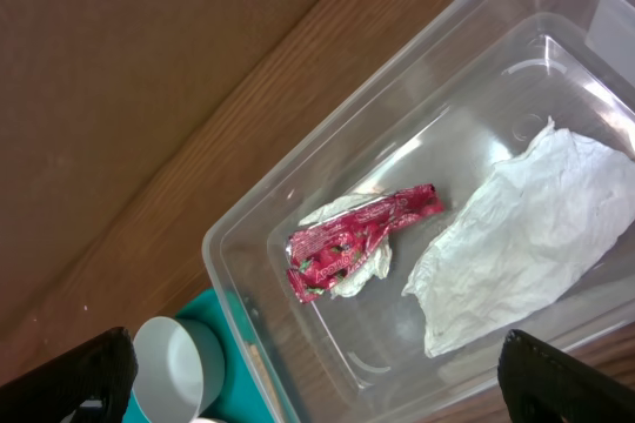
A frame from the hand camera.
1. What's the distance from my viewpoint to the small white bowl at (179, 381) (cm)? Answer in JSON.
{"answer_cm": 45.8}
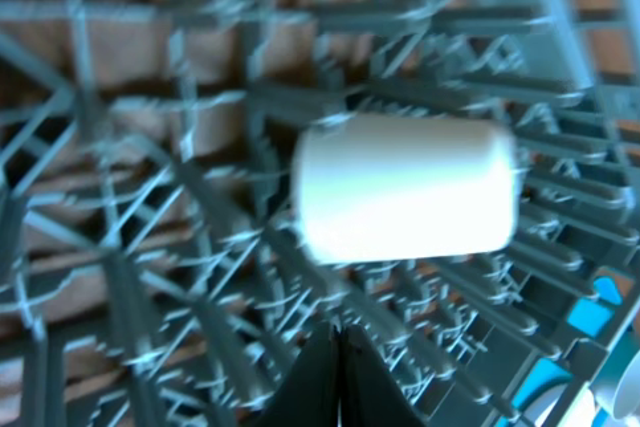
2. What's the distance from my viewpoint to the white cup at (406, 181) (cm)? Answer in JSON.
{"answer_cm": 17.2}
